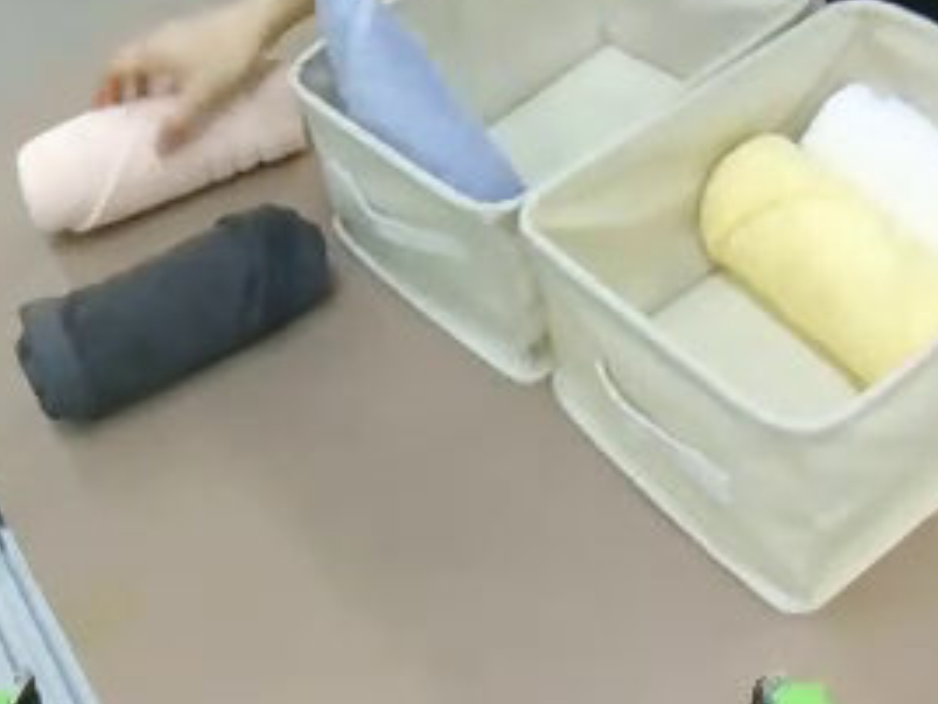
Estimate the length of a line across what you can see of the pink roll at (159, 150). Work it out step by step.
Physical size ≈ 7.3 cm
Opposite edges: (142, 104), (176, 196)
Size in the image = sqrt((176 - 142)^2 + (196 - 104)^2) = 98 px
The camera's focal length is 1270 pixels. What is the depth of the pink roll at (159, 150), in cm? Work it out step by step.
Depth = focal length * physical size / size in the image = 1270 * 7.3 / 98 = 94.6 cm
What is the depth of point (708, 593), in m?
0.640
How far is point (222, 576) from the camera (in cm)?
72.1
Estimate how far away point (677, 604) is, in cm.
64.0
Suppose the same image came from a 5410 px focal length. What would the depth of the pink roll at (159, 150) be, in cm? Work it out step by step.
Depth = focal length * physical size / size in the image = 5410 * 7.3 / 98 = 403.0 cm
